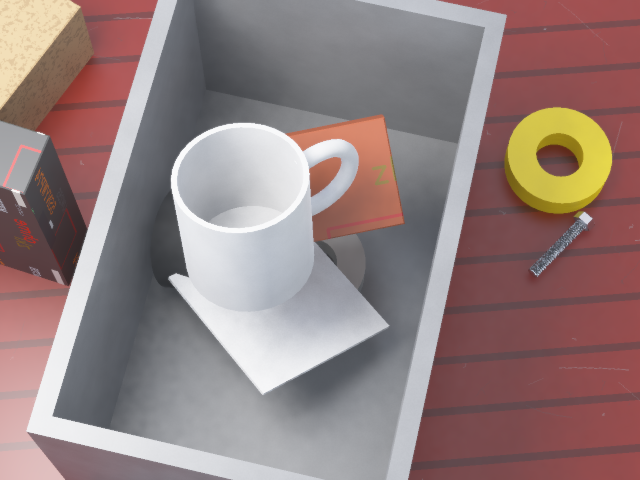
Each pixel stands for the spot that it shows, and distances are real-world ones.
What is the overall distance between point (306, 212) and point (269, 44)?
184mm

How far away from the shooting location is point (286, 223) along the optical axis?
78.0cm

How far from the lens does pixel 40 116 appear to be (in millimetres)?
1016

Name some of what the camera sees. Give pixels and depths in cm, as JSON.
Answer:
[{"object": "bolt", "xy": [563, 242], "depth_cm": 98.6}]

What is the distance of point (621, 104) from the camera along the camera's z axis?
3.383 feet

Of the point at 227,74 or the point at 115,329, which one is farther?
the point at 227,74

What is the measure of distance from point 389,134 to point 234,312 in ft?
0.61

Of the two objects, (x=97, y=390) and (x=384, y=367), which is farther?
(x=384, y=367)

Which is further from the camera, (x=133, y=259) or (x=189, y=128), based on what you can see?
(x=189, y=128)

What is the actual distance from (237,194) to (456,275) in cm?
19.5

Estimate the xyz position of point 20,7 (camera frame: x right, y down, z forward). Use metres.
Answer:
(-0.197, -0.153, 0.977)

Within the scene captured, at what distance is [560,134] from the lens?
39.55 inches

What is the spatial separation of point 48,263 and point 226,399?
0.14m

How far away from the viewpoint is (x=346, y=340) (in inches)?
36.18

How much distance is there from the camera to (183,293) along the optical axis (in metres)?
0.92

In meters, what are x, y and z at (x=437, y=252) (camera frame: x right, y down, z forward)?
(0.064, 0.007, 0.812)

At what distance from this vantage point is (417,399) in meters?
0.78

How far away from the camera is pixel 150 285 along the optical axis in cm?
98.0
